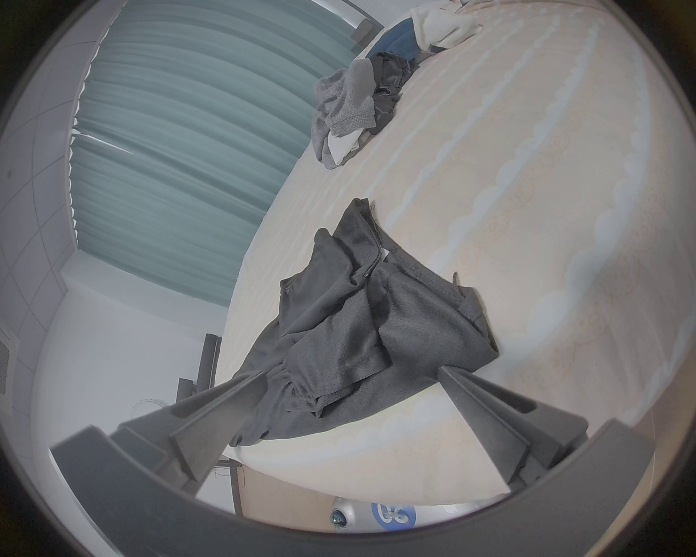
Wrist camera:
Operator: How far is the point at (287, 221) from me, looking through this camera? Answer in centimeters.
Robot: 56.4 centimeters
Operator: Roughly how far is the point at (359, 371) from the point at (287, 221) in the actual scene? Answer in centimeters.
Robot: 53.9 centimeters
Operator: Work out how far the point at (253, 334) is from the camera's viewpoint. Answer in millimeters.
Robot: 455 millimeters
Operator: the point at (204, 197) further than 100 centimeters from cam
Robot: yes
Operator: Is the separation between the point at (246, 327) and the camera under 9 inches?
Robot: no
